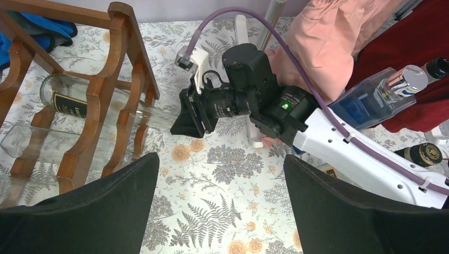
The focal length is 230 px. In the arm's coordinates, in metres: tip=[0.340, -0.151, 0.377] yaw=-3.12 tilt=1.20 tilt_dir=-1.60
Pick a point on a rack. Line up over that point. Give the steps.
Rack: at (117, 20)
Spot straight below the gripper: (200, 191)
Error right in the picture: about -0.126 m
Error up in the picture: about 0.197 m
Picture right, in the arm's axes = (cos(yaw), sin(yaw)) = (cos(-3.12), sin(-3.12)) = (-1.000, -0.022)
Picture up, in the arm's axes = (-sin(yaw), cos(yaw)) = (0.022, -1.000)
Move = error right * picture right + error up * picture up = -0.126 * (-1.000, -0.022) + 0.197 * (0.022, -1.000) = (0.130, -0.194) m
Target = tip + move = (0.340, -0.151) + (0.130, -0.194) = (0.470, -0.345) m
Length of the move = sqrt(0.130^2 + (-0.194)^2) = 0.234 m
Lined up to begin with (within 0.02 m)? 0.234 >= 0.02, so no
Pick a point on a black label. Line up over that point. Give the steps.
Black label: at (69, 106)
Spot straight below the gripper: (200, 191)
Error right in the picture: about -0.274 m
Error up in the picture: about 0.159 m
Picture right, in the arm's axes = (cos(yaw), sin(yaw)) = (cos(-3.12), sin(-3.12)) = (-1.000, -0.022)
Picture up, in the arm's axes = (-sin(yaw), cos(yaw)) = (0.022, -1.000)
Move = error right * picture right + error up * picture up = -0.274 * (-1.000, -0.022) + 0.159 * (0.022, -1.000) = (0.277, -0.153) m
Target = tip + move = (0.340, -0.151) + (0.277, -0.153) = (0.617, -0.304) m
Length of the move = sqrt(0.277^2 + (-0.153)^2) = 0.316 m
Lined up to begin with (within 0.02 m)? 0.316 >= 0.02, so no
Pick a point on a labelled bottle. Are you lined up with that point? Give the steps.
Labelled bottle: at (379, 97)
Spot straight below the gripper: (200, 191)
Error right in the picture: about 0.222 m
Error up in the picture: about 0.107 m
Picture right, in the arm's axes = (cos(yaw), sin(yaw)) = (cos(-3.12), sin(-3.12)) = (-1.000, -0.022)
Picture up, in the arm's axes = (-sin(yaw), cos(yaw)) = (0.022, -1.000)
Move = error right * picture right + error up * picture up = 0.222 * (-1.000, -0.022) + 0.107 * (0.022, -1.000) = (-0.220, -0.112) m
Target = tip + move = (0.340, -0.151) + (-0.220, -0.112) = (0.120, -0.263) m
Length of the move = sqrt((-0.220)^2 + (-0.112)^2) = 0.247 m
Lined up (within 0.02 m)? 0.247 >= 0.02, so no
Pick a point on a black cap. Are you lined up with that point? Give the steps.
Black cap: at (437, 66)
Spot straight below the gripper: (200, 191)
Error right in the picture: about 0.304 m
Error up in the picture: about 0.151 m
Picture right, in the arm's axes = (cos(yaw), sin(yaw)) = (cos(-3.12), sin(-3.12)) = (-1.000, -0.022)
Picture up, in the arm's axes = (-sin(yaw), cos(yaw)) = (0.022, -1.000)
Move = error right * picture right + error up * picture up = 0.304 * (-1.000, -0.022) + 0.151 * (0.022, -1.000) = (-0.301, -0.158) m
Target = tip + move = (0.340, -0.151) + (-0.301, -0.158) = (0.039, -0.309) m
Length of the move = sqrt((-0.301)^2 + (-0.158)^2) = 0.340 m
Lined up (within 0.02 m)? 0.340 >= 0.02, so no
